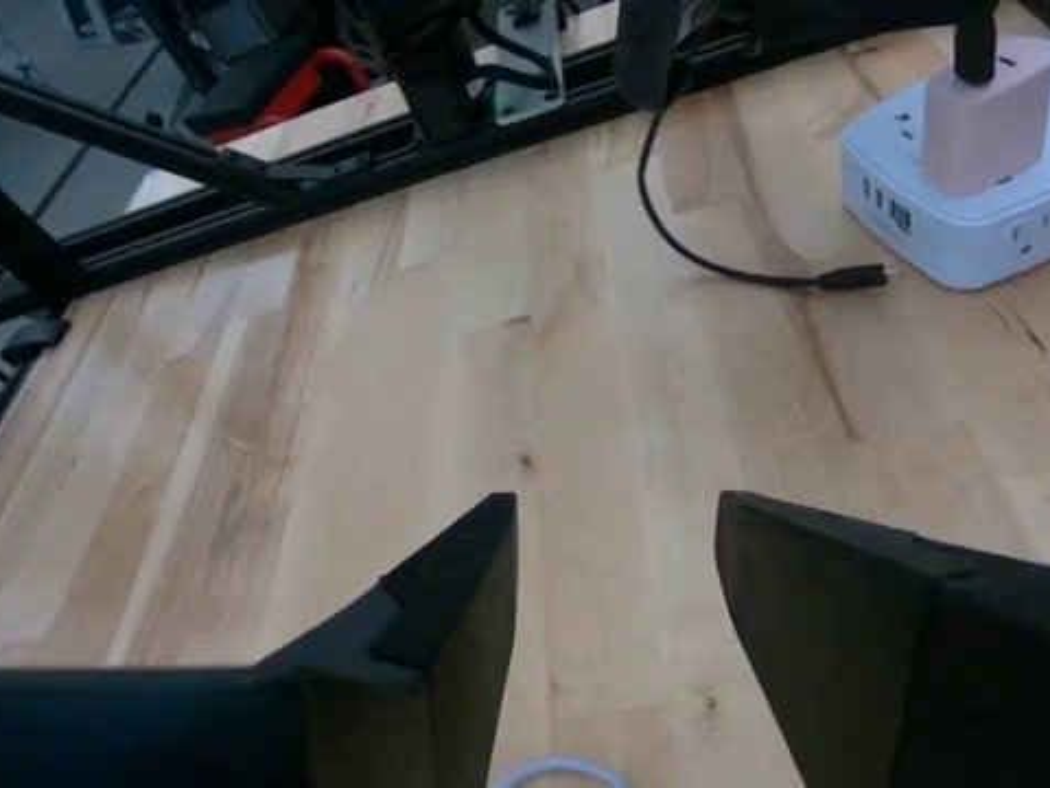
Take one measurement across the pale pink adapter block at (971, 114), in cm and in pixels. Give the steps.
Real span ≈ 4.8 cm
Edges: (927, 111), (1049, 121)
Span in the image = √((1049 - 927)² + (121 - 111)²) = 122 px
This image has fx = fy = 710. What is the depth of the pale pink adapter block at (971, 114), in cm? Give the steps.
Depth = focal length · real span / span in the image = 710 · 4.8 / 122 = 27.9 cm
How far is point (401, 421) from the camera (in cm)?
37.4
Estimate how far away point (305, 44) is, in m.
2.115
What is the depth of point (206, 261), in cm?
55.5
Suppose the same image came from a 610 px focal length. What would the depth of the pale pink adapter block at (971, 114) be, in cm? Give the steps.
Depth = focal length · real span / span in the image = 610 · 4.8 / 122 = 24.0 cm
